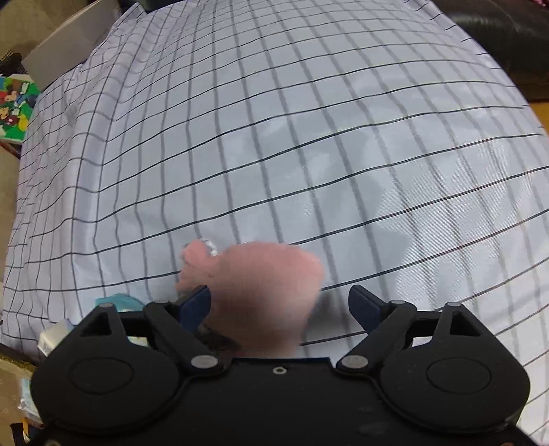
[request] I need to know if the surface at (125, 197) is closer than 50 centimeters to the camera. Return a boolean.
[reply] true
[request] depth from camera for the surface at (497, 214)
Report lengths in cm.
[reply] 14.9 centimeters
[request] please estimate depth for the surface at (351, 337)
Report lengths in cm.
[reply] 16.5 centimeters
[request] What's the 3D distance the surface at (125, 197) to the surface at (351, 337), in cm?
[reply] 25.3 centimeters
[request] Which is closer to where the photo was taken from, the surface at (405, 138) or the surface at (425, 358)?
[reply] the surface at (425, 358)
